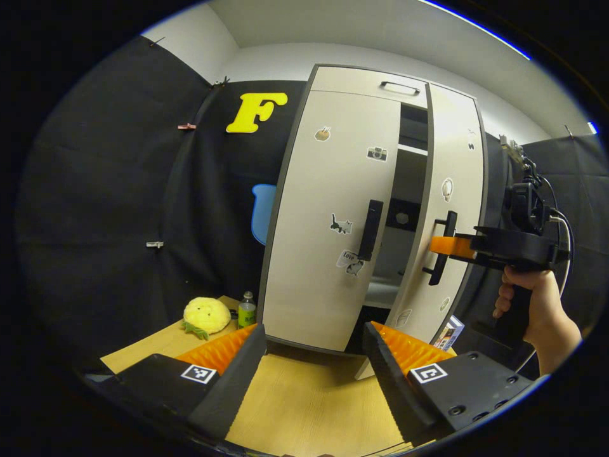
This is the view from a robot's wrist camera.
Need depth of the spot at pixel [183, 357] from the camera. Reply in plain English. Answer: I'd say 3.1 in.
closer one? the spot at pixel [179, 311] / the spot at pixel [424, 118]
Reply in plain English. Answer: The spot at pixel [424, 118].
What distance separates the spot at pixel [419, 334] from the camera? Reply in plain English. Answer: The depth is 14.5 in.
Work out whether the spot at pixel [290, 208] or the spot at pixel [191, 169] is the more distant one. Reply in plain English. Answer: The spot at pixel [191, 169] is farther.
